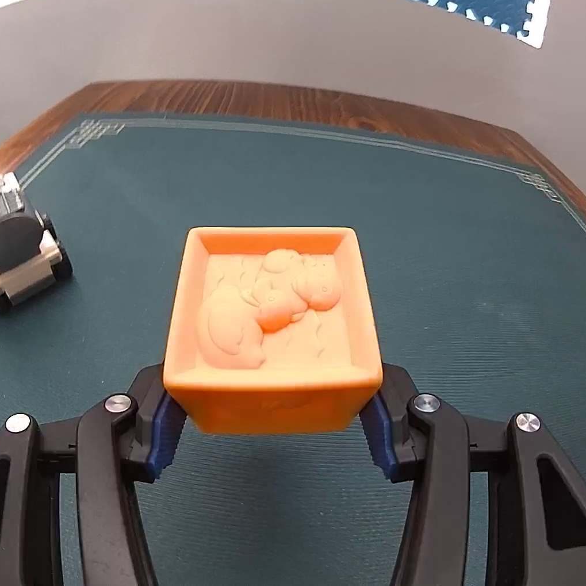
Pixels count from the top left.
- gripper aperture needed for the orange soft-plastic embossed cube?
- ~2.1 inches
- distance from the orange soft-plastic embossed cube at x=272, y=345 to the toy truck at x=23, y=257?
- ~7.3 inches
